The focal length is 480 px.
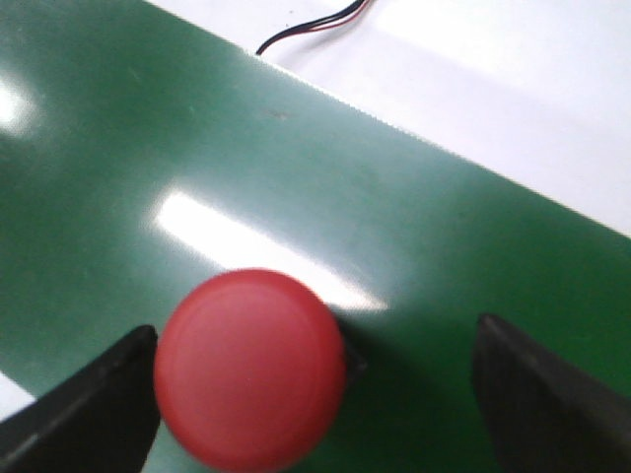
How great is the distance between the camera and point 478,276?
0.17 m

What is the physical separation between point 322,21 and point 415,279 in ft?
0.54

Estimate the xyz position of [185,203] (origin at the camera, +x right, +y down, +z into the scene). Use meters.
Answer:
(-0.047, -0.008, 0.181)

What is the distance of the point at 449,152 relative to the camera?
17.6 cm

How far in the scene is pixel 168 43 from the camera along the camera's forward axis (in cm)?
19.7

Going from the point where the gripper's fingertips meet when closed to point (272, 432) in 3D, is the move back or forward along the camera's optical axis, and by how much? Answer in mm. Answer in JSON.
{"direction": "back", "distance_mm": 31}

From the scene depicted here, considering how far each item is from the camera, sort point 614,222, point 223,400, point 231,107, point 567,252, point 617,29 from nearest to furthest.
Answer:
point 223,400
point 567,252
point 231,107
point 614,222
point 617,29

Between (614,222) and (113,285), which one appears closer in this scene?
(113,285)

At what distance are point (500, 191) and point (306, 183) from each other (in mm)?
69

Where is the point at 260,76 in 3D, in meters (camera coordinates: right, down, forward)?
(-0.020, -0.058, 0.189)

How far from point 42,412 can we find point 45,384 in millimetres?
108

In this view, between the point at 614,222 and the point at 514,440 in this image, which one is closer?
the point at 514,440

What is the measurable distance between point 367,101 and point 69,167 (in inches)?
5.85

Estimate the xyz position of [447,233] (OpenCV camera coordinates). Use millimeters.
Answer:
(47, 3, 170)

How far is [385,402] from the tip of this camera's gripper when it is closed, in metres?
0.06

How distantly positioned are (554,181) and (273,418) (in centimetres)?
20.8

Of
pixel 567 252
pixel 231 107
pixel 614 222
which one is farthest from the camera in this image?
pixel 614 222

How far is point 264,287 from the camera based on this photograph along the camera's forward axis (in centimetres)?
9.3

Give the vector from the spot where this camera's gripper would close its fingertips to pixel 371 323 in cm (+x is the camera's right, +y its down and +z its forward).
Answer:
(1.7, 0.2, 4.9)

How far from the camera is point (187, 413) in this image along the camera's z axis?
87 mm

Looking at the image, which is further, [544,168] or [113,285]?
[544,168]

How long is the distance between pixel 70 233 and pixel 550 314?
172 mm

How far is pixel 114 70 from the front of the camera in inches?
7.77

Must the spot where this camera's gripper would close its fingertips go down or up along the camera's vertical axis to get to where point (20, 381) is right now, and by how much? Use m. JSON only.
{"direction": "down", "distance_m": 0.023}

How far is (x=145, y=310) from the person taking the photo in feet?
0.57

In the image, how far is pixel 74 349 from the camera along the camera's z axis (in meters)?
0.17

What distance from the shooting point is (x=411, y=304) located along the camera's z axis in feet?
0.54
